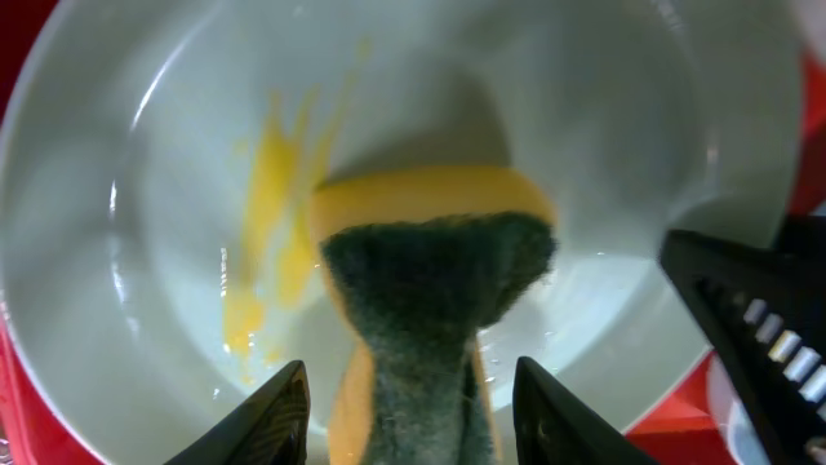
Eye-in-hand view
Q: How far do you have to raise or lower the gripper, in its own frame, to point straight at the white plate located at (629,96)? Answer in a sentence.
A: In the tool frame, the vertical correction needed to align with the white plate located at (629,96) is 0.056 m up.
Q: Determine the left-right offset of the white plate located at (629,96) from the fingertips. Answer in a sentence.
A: Compared with the fingertips, the white plate located at (629,96) sits off to the side by 0.059 m right.
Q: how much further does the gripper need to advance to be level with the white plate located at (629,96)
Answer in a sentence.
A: The axial distance from the jaws to the white plate located at (629,96) is 0.047 m.
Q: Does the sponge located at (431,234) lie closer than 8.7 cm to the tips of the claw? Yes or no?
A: Yes
